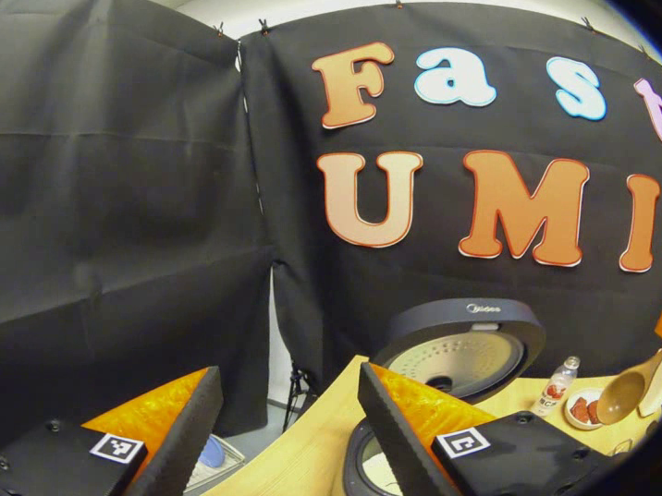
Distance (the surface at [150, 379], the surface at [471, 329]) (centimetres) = 73.5
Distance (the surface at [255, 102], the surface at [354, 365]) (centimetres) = 106.6
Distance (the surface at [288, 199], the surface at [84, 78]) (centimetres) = 79.4
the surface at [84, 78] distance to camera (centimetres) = 37.6
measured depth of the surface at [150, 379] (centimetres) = 58.4
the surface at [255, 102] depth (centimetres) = 96.4
